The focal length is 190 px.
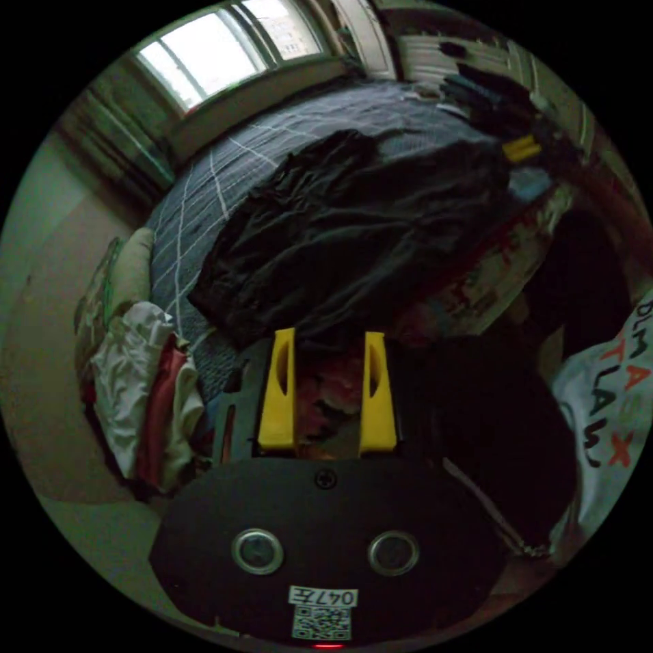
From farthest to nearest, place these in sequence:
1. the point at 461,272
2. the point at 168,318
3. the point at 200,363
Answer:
the point at 168,318 > the point at 200,363 > the point at 461,272

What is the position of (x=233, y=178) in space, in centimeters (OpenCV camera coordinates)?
(-31.7, -50.6, 50.2)

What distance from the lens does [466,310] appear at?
0.681 ft

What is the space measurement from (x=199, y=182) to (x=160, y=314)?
0.833 meters

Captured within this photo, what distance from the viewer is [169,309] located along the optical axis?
361 mm

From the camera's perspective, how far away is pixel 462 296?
0.208 metres

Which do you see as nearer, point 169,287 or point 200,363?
point 200,363

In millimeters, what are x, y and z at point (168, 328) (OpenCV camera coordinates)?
(-256, 1, 253)

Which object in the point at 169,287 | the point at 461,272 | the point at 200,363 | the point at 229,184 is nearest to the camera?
the point at 461,272

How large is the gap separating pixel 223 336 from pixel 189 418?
139mm

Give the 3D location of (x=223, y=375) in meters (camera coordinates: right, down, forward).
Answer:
(-0.147, 0.068, 0.249)

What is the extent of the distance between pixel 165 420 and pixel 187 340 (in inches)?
5.80

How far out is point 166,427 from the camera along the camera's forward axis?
215mm

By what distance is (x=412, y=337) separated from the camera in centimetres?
20.4

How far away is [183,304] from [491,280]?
1.788 feet

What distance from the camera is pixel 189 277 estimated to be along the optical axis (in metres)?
0.368

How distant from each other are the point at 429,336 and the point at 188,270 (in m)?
0.502

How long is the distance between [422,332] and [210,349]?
30.1 centimetres

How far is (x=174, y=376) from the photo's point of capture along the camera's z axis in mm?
232

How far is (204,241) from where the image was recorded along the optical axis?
1.330 feet

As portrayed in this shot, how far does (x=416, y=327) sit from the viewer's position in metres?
0.207

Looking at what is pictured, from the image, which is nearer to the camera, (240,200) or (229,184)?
(240,200)
